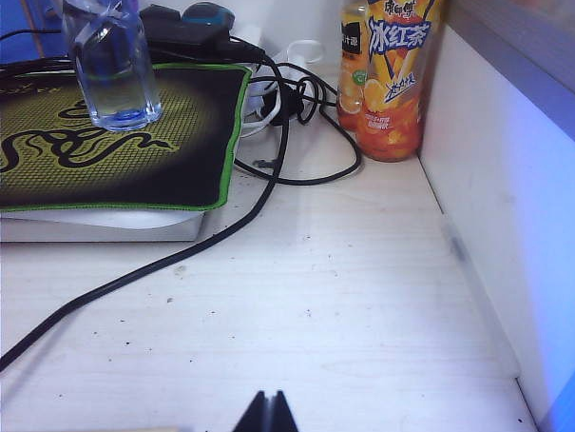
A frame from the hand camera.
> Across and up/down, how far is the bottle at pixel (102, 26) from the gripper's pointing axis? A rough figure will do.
left 14 cm; up 4 cm
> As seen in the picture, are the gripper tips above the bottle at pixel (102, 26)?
no
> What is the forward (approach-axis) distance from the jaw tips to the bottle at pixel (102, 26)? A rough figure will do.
27 cm
